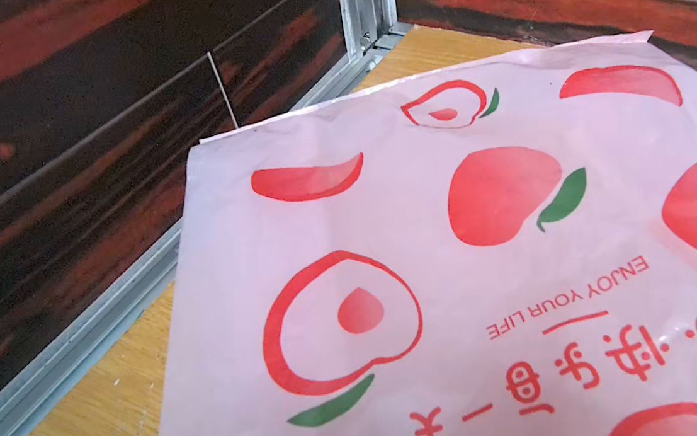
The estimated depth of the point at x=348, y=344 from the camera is 170 mm.
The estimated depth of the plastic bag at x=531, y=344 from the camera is 145 mm.
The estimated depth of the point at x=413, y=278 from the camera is 182 mm.
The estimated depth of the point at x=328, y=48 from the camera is 449 mm.
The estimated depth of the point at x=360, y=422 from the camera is 149 mm.
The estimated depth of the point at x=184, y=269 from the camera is 218 mm.
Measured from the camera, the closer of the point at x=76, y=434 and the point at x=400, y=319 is the point at x=400, y=319.
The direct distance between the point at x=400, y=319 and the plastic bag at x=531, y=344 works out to 53 mm.
